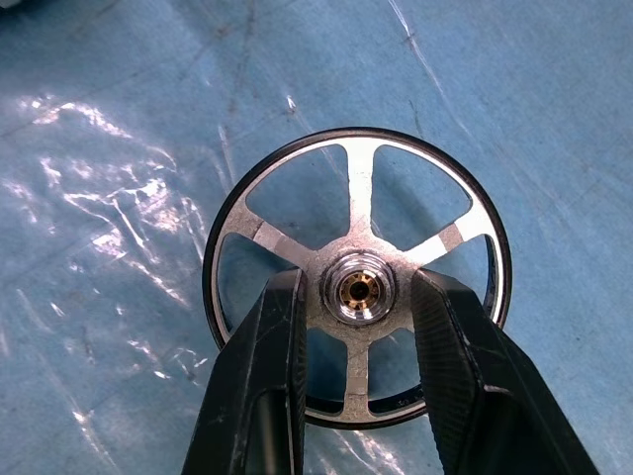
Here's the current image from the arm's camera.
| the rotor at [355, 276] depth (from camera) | 9.5 centimetres |
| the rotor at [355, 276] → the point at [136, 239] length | 6.9 centimetres |
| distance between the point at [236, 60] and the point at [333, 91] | 3.6 centimetres |
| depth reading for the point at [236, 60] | 13.7 centimetres |
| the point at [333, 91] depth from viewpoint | 14.3 centimetres |
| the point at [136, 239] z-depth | 11.9 centimetres |
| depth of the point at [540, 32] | 17.0 centimetres |
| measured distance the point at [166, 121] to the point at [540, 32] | 16.4 centimetres |
